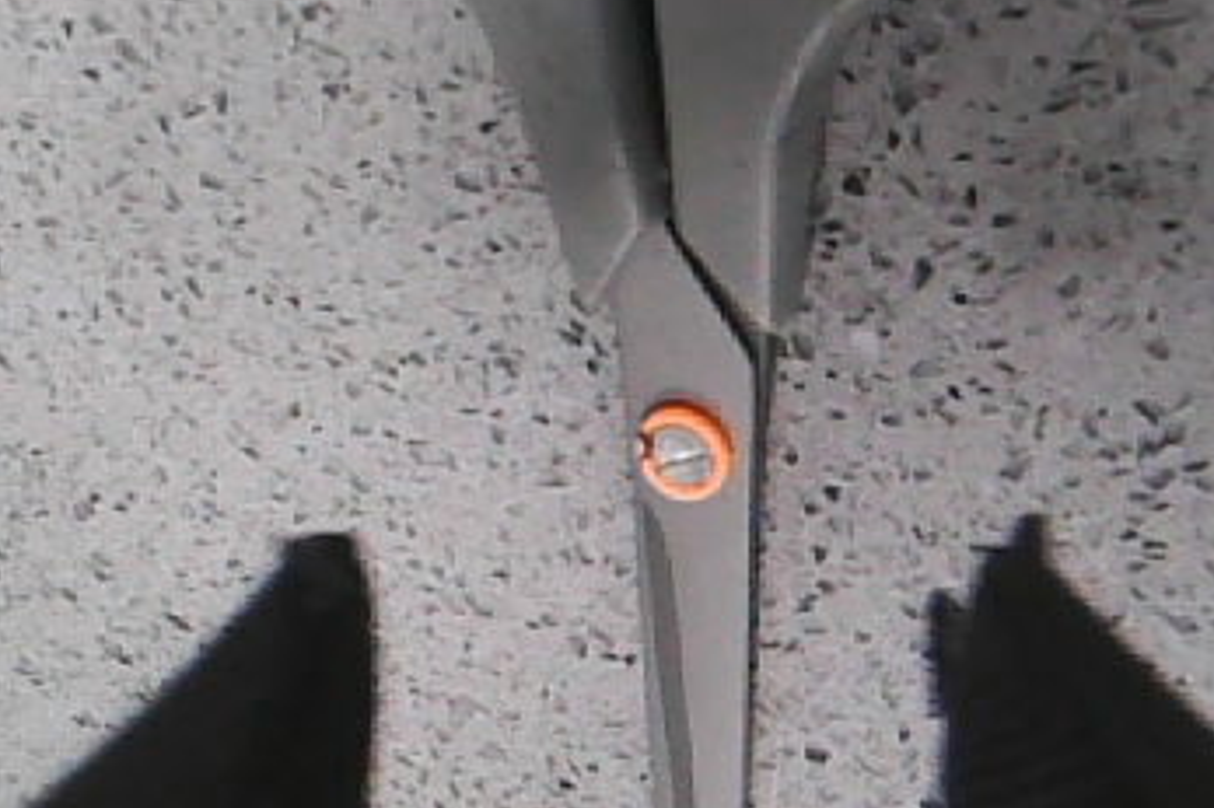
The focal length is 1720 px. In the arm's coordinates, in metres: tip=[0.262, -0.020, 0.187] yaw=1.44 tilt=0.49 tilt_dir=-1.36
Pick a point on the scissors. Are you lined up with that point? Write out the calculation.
Scissors: pixel (669, 8)
Where the gripper would land: (953, 244)
Error right in the picture ~ -0.026 m
Error up in the picture ~ 0.023 m
Picture right, in the arm's axes = (cos(yaw), sin(yaw)) = (cos(1.44), sin(1.44)) = (0.130, 0.991)
Picture up, in the arm's axes = (-sin(yaw), cos(yaw)) = (-0.991, 0.130)
Move = error right * picture right + error up * picture up = -0.026 * (0.130, 0.991) + 0.023 * (-0.991, 0.130) = (-0.026, -0.023) m
Target = tip + move = (0.262, -0.020) + (-0.026, -0.023) = (0.236, -0.043) m
Length of the move = sqrt((-0.026)**2 + (-0.023)**2) = 0.035 m
Lined up (within 0.02 m)? 0.035 >= 0.02, so no
